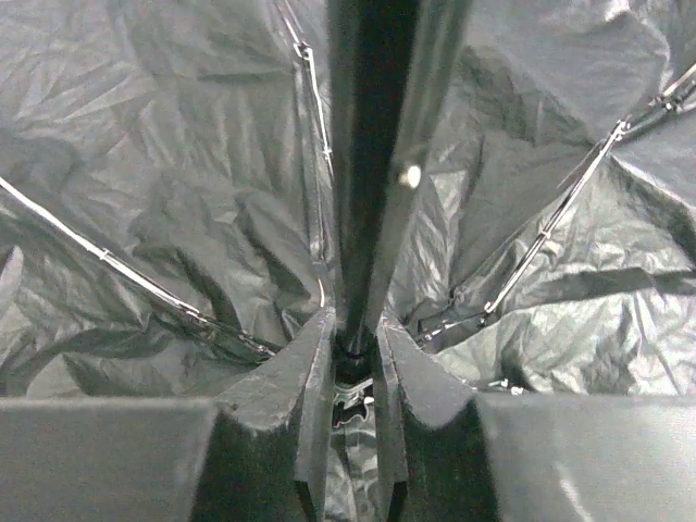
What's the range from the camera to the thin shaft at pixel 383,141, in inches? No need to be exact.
2 inches, roughly.
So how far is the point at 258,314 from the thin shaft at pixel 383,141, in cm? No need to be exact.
About 22 centimeters, straight-line.
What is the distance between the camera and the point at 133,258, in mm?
Close to 279 millimeters.
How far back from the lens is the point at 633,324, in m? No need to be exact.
I'd say 0.24 meters.
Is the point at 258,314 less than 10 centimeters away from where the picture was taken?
No
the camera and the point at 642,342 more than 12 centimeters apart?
Yes
